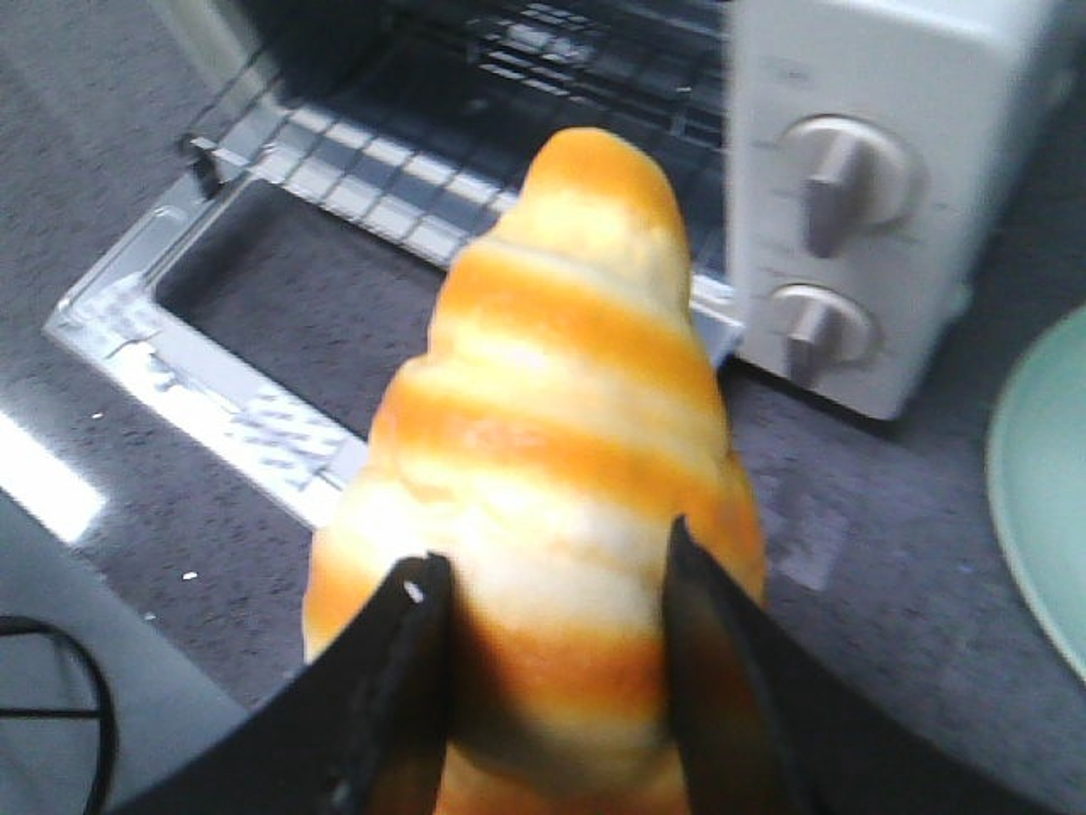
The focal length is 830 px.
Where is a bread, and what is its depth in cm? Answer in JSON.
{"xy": [552, 476], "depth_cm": 11.8}
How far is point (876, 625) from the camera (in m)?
0.32
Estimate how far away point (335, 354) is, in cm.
41.0
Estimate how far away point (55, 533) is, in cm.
38.6
